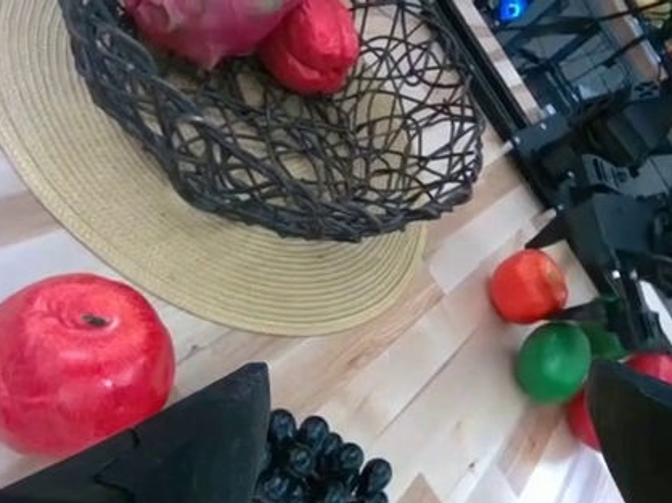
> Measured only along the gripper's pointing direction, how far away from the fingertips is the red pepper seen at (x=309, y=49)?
34.3 centimetres
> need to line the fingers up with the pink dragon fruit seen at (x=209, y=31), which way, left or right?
left
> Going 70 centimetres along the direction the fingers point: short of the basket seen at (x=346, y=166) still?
no
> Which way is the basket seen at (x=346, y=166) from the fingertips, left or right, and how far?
left: 4.2 centimetres
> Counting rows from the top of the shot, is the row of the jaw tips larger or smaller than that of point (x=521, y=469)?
smaller
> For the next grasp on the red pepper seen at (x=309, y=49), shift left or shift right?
left
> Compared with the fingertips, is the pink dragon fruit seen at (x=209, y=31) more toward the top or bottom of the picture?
top
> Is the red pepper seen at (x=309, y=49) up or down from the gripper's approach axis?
up
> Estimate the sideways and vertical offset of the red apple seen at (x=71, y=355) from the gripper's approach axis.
left: 13.4 centimetres and down: 3.7 centimetres
